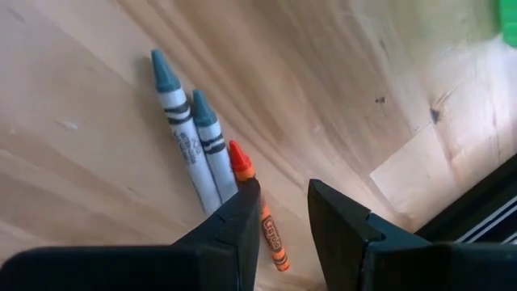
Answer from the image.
Do you know how far the fingertips are from the orange crayon at pixel <241, 161>? Roughly is fine. -> 2 cm
